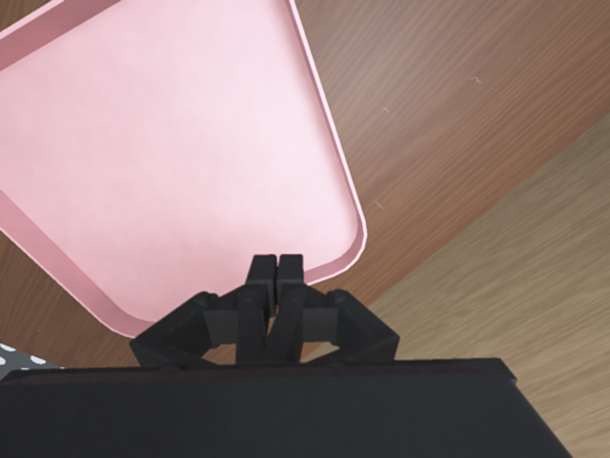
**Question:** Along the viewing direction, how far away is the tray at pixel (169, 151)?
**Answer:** approx. 15.7 cm

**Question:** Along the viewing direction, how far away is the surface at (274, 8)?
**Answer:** approx. 12.9 cm

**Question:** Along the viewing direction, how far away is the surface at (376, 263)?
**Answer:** approx. 20.6 cm

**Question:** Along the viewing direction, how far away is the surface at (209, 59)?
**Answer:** approx. 13.7 cm

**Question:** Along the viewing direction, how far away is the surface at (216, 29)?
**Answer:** approx. 13.1 cm

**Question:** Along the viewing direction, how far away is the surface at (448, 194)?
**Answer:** approx. 18.2 cm

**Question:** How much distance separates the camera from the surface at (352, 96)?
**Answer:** approx. 15.1 cm

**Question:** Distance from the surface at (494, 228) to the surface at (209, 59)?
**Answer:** approx. 65.6 cm

